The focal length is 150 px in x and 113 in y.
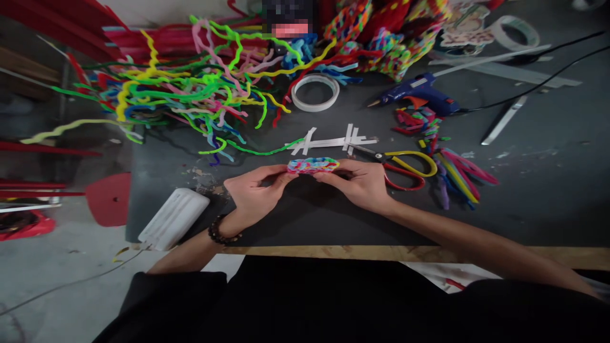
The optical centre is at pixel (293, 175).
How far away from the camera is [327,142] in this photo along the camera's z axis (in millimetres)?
289

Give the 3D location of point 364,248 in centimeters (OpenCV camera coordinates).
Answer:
(13.0, 17.9, 27.7)

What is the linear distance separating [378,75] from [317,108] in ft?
0.490

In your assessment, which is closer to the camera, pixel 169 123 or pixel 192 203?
pixel 192 203

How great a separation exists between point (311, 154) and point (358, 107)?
151 millimetres

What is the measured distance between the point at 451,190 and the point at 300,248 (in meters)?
0.304

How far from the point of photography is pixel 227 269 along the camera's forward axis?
104.2cm

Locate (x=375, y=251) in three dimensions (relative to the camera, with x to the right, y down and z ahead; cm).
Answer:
(15.1, 18.6, 27.6)

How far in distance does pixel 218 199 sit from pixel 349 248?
0.282 metres

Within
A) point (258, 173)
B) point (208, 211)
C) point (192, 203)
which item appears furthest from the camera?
point (208, 211)

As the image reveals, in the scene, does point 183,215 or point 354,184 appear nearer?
point 354,184

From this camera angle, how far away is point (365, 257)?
278mm

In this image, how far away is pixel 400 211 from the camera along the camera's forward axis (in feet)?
0.725

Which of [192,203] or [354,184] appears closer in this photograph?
[354,184]

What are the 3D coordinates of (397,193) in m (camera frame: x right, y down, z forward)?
(0.191, 0.045, 0.278)

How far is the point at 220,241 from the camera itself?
239mm

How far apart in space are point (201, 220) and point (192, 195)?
0.074 m

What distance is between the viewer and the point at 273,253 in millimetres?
289

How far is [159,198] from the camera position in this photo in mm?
321

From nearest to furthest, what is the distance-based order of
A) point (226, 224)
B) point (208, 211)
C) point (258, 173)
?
point (258, 173)
point (226, 224)
point (208, 211)

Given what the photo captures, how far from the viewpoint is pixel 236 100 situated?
0.907ft

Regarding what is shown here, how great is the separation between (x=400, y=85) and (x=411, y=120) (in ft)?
0.262

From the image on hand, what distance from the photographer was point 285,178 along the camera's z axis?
223 mm
